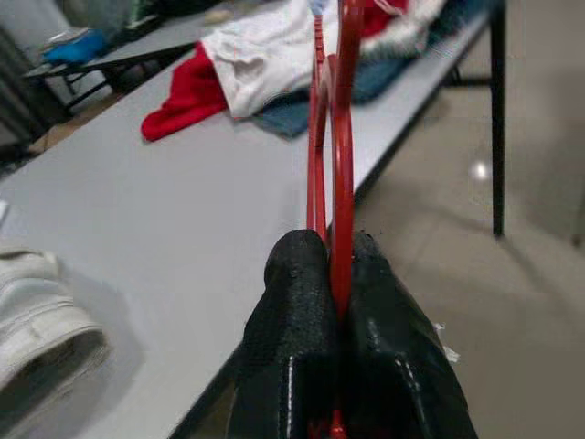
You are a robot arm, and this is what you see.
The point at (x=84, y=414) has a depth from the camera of 9 in.
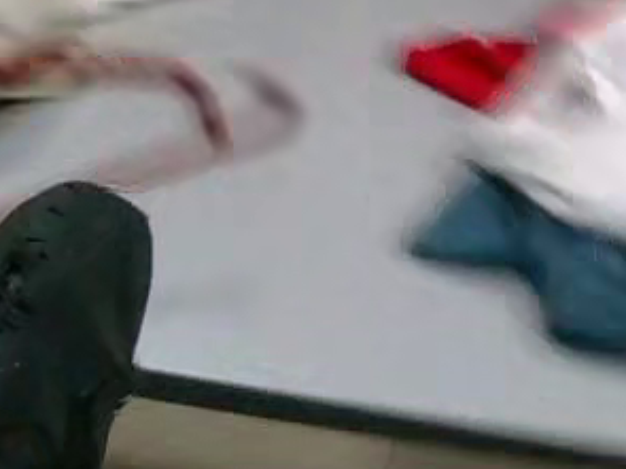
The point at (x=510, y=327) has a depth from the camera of 15 in.
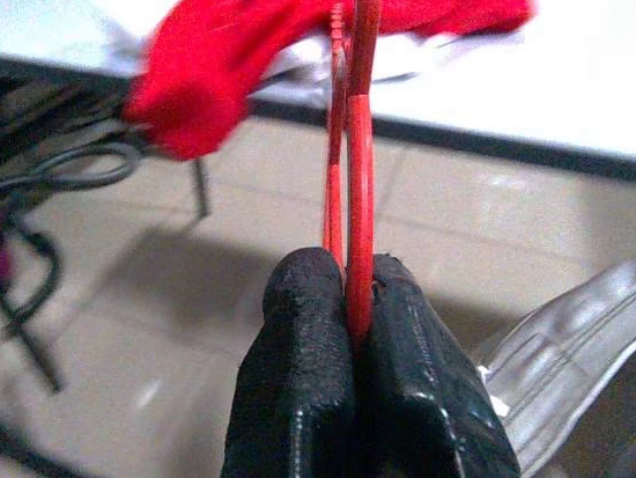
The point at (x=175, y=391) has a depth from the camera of 33 in.
